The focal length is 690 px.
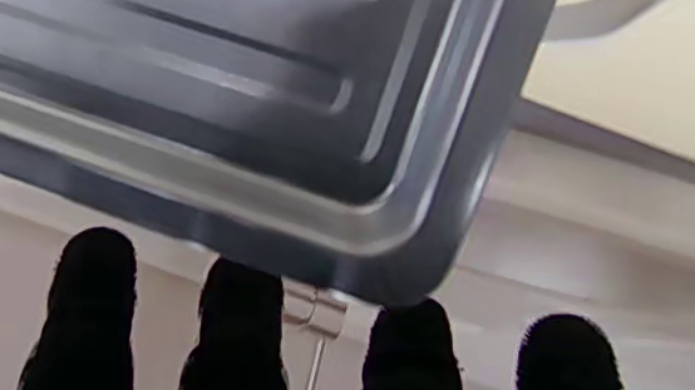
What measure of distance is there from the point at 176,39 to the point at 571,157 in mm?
389

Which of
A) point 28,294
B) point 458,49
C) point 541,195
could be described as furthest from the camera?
point 541,195

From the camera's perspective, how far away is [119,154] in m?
0.118

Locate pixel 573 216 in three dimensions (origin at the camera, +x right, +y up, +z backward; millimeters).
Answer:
(140, -11, -463)

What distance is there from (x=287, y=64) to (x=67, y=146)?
42 millimetres

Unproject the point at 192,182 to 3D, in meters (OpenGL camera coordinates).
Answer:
(-0.027, 0.002, -0.118)

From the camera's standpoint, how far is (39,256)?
370 mm

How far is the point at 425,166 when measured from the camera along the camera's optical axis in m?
0.118

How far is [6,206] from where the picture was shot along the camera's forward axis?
0.367m

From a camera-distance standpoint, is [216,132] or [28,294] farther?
[28,294]

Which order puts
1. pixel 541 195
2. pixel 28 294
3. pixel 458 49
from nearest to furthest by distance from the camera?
pixel 458 49 < pixel 28 294 < pixel 541 195

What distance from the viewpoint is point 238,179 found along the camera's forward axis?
0.121m

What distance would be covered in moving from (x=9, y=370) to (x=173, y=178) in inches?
11.83

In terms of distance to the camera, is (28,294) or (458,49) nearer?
(458,49)

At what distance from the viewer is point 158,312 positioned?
0.383 m

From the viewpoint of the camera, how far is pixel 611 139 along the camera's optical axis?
1.541ft

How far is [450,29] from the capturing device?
114mm

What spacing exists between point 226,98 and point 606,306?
0.390m

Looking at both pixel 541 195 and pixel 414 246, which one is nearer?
pixel 414 246

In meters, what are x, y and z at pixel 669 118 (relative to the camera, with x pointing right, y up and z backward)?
(0.185, 0.047, -0.428)

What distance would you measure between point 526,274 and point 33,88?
1.228 ft

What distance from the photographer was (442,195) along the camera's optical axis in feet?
0.386

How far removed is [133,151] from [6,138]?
0.022 meters
